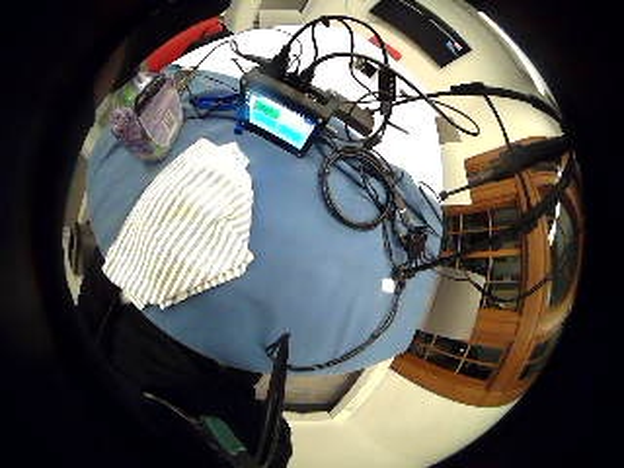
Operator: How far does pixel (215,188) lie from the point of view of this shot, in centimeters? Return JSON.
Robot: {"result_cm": 16.0}
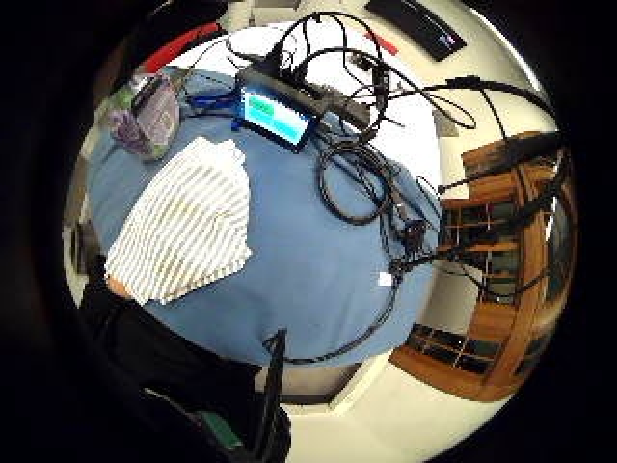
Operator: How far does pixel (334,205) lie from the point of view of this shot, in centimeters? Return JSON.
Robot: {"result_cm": 23.1}
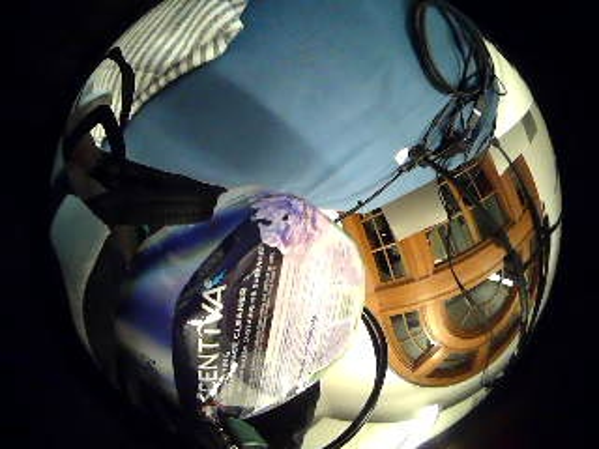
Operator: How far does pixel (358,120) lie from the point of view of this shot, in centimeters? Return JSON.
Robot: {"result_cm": 13.4}
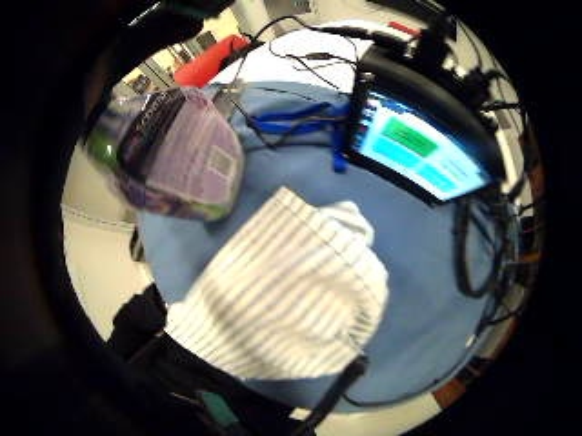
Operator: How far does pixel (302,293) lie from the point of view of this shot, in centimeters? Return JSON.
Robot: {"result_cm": 9.7}
